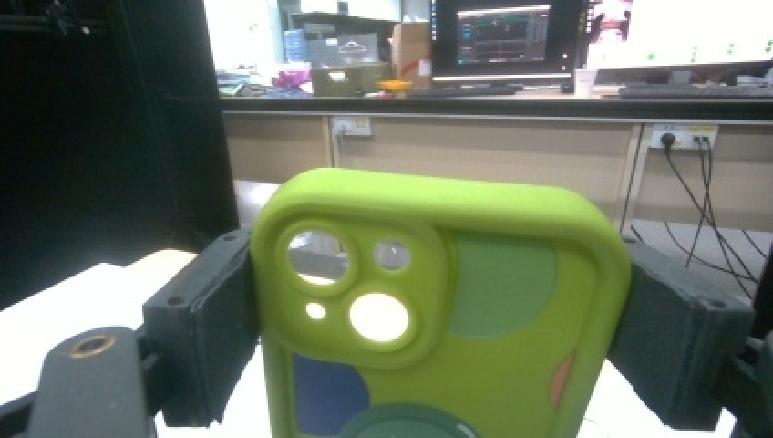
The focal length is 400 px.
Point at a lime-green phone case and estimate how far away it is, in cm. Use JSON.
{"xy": [442, 283], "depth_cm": 8.0}
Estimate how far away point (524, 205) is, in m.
0.077
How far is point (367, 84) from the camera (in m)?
1.737
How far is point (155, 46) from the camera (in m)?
1.306
